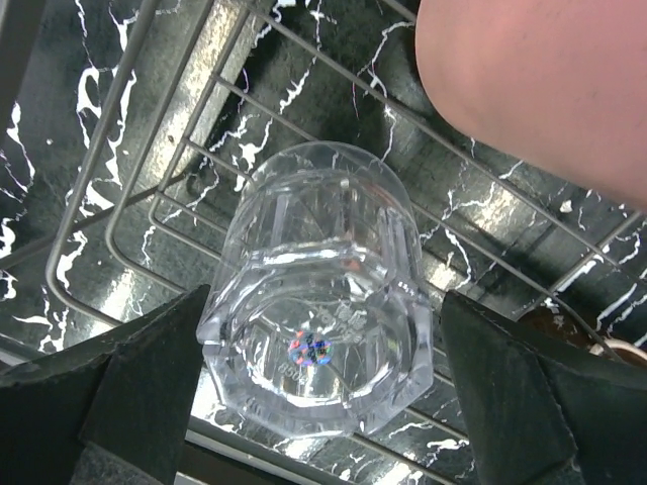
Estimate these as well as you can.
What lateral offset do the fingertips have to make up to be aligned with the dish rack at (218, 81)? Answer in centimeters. That's 4.9 centimeters to the left.
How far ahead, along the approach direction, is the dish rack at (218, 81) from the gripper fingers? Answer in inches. Roughly 3.8 inches ahead of the tips.
